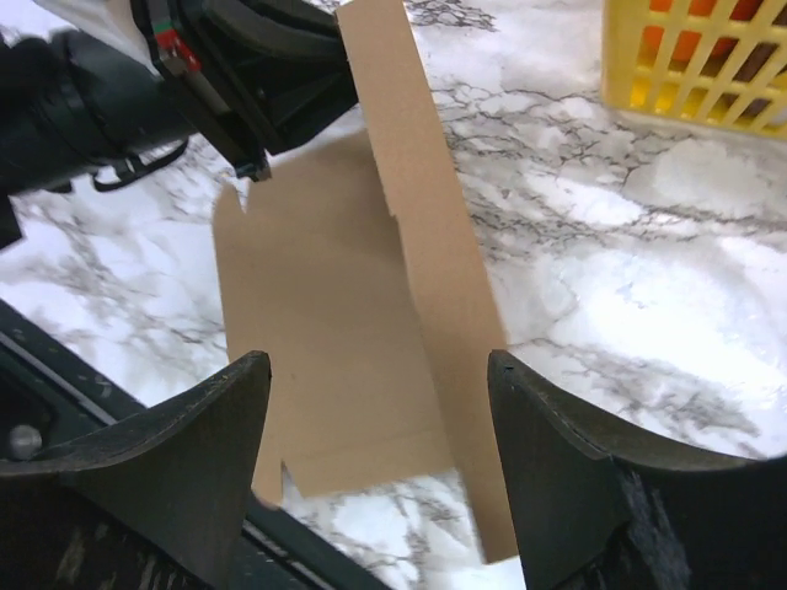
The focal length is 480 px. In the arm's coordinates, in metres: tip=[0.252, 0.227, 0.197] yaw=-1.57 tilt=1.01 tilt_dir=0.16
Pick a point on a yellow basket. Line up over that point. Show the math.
Yellow basket: at (703, 62)
Going straight down, the gripper lands at: (457, 356)
Error right in the image ≈ 0.130 m
Error up in the image ≈ 0.133 m
Image right, in the arm's axes = (cos(yaw), sin(yaw)) = (cos(-1.57), sin(-1.57)) = (0.001, -1.000)
Image up, in the arm's axes = (-sin(yaw), cos(yaw)) = (1.000, 0.001)
Move = error right × image right + error up × image up = 0.130 × (0.001, -1.000) + 0.133 × (1.000, 0.001) = (0.133, -0.130) m
Target = tip + move = (0.252, 0.227) + (0.133, -0.130) = (0.385, 0.097) m
Distance to move = √(0.133² + (-0.130)²) = 0.186 m
Lined up already (within 0.02 m)? 0.186 ≥ 0.02, so no
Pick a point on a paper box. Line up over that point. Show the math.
Paper box: at (353, 273)
Going straight down, the gripper lands at: (457, 356)
Error right in the image ≈ -0.073 m
Error up in the image ≈ 0.061 m
Image right, in the arm's axes = (cos(yaw), sin(yaw)) = (cos(-1.57), sin(-1.57)) = (0.001, -1.000)
Image up, in the arm's axes = (-sin(yaw), cos(yaw)) = (1.000, 0.001)
Move = error right × image right + error up × image up = -0.073 × (0.001, -1.000) + 0.061 × (1.000, 0.001) = (0.061, 0.073) m
Target = tip + move = (0.252, 0.227) + (0.061, 0.073) = (0.313, 0.300) m
Distance to move = √(0.061² + 0.073²) = 0.095 m
Lined up already (within 0.02 m)? 0.095 ≥ 0.02, so no
